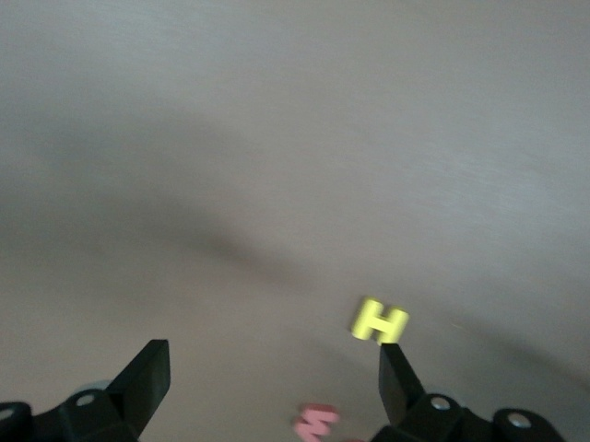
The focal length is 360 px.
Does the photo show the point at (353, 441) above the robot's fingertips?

no

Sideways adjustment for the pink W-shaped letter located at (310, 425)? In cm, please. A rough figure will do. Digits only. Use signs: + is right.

+2

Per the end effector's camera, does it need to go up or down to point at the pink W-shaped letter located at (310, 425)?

down

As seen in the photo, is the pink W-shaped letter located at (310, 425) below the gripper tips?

yes

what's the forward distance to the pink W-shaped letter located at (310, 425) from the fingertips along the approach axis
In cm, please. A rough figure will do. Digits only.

11

